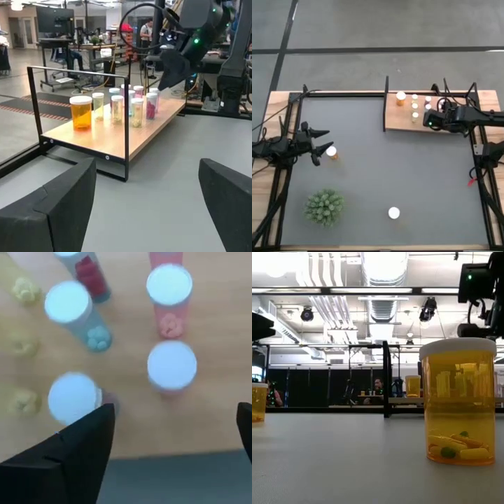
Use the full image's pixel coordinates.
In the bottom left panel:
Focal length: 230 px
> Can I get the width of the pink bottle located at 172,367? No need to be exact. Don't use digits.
twenty-nine millimetres
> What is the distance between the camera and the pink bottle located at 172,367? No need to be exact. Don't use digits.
one hundred thirty-four millimetres
